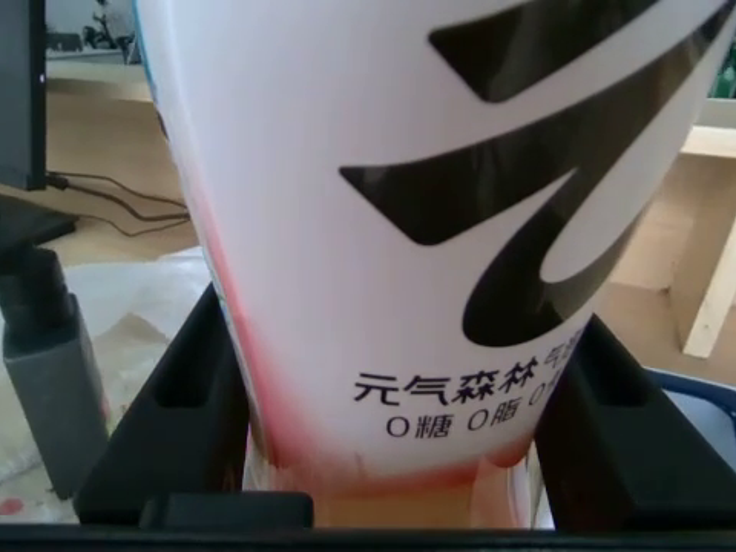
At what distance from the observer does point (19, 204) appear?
0.66 m

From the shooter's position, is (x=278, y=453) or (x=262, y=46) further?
(x=278, y=453)

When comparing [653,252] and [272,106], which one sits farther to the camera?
[653,252]

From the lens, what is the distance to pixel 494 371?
69 mm

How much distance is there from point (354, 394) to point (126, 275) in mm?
398

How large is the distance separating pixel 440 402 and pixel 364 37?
0.05 metres

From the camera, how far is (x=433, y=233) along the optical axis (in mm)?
53

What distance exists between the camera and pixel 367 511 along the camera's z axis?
0.287 ft

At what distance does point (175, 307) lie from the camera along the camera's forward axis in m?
0.42

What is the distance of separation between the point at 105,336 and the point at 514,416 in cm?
39.6

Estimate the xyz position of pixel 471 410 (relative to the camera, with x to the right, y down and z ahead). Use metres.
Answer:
(0.015, 0.019, 0.073)

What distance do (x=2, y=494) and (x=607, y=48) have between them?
1.186 ft

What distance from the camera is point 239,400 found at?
0.281ft

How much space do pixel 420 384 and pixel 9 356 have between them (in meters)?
0.25

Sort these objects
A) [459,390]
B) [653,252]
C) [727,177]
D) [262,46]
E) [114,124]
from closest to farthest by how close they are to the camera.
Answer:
[262,46]
[459,390]
[727,177]
[653,252]
[114,124]

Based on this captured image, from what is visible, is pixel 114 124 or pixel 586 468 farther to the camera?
pixel 114 124

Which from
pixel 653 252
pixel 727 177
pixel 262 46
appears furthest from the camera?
pixel 653 252

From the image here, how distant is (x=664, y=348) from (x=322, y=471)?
437 millimetres

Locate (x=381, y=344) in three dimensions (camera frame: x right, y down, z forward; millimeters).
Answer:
(2, 8, 63)

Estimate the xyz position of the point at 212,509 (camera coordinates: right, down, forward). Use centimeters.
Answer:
(-1.9, 2.8, 6.0)

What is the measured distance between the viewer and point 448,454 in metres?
0.08

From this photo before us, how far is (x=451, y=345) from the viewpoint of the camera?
0.06 m

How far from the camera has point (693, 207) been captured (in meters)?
0.45
